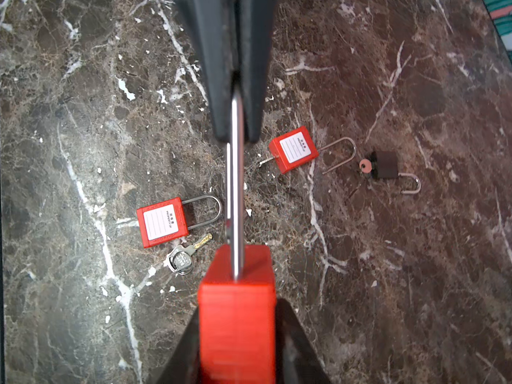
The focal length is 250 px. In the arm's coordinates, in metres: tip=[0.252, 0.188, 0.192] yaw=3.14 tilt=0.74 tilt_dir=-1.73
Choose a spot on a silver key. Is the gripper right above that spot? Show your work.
Silver key: at (179, 259)
Going straight down, the gripper lands at: (238, 311)
Offset right in the picture ≈ -0.038 m
Offset up in the picture ≈ 0.007 m
Picture right, in the arm's axes = (cos(yaw), sin(yaw)) = (cos(3.14), sin(3.14)) = (-1.000, 0.002)
Picture up, in the arm's axes = (-sin(yaw), cos(yaw)) = (-0.002, -1.000)
Move = offset right × picture right + offset up × picture up = -0.038 × (-1.000, 0.002) + 0.007 × (-0.002, -1.000) = (0.038, -0.007) m
Goal = tip + move = (0.252, 0.188) + (0.038, -0.007) = (0.290, 0.181) m
Distance to move = √(0.038² + (-0.007)²) = 0.039 m
Lined up (within 0.02 m)? 0.039 ≥ 0.02, so no
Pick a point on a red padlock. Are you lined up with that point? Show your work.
Red padlock: at (161, 218)
Going straight down, the gripper lands at: (238, 311)
Offset right in the picture ≈ -0.056 m
Offset up in the picture ≈ 0.046 m
Picture right, in the arm's axes = (cos(yaw), sin(yaw)) = (cos(3.14), sin(3.14)) = (-1.000, 0.002)
Picture up, in the arm's axes = (-sin(yaw), cos(yaw)) = (-0.002, -1.000)
Move = offset right × picture right + offset up × picture up = -0.056 × (-1.000, 0.002) + 0.046 × (-0.002, -1.000) = (0.056, -0.046) m
Goal = tip + move = (0.252, 0.188) + (0.056, -0.046) = (0.308, 0.142) m
Distance to move = √(0.056² + (-0.046)²) = 0.072 m
Lined up (within 0.02 m)? 0.072 ≥ 0.02, so no
